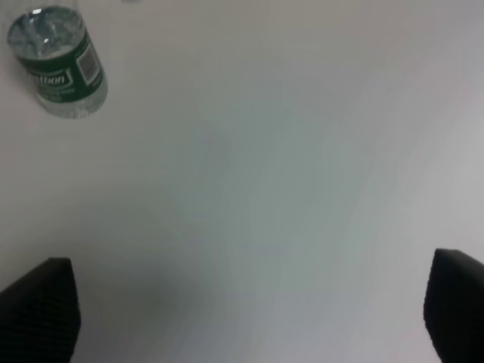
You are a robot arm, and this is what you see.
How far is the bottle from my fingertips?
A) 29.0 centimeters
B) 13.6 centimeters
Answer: A) 29.0 centimeters
